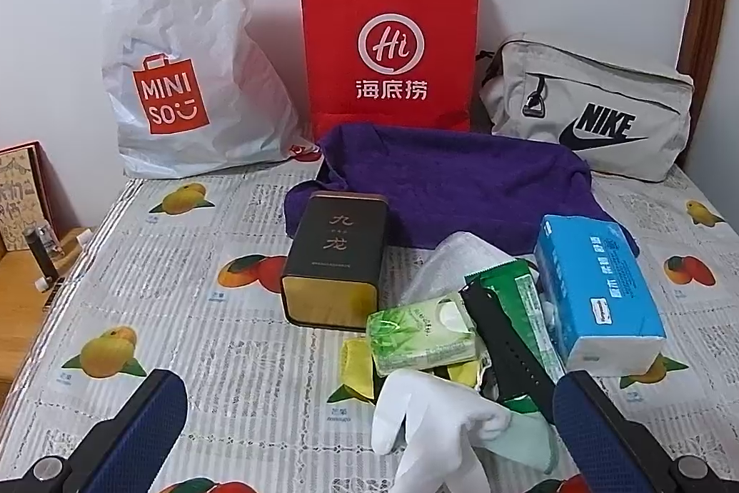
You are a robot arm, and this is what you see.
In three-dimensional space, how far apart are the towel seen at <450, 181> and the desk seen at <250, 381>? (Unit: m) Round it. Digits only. 0.35
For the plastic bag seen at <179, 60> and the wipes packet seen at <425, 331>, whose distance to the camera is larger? plastic bag
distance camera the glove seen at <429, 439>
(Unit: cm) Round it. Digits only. 25
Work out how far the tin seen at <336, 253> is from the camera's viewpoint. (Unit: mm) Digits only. 359
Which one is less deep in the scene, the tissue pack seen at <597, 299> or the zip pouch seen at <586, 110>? tissue pack
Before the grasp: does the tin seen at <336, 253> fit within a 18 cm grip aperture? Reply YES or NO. YES
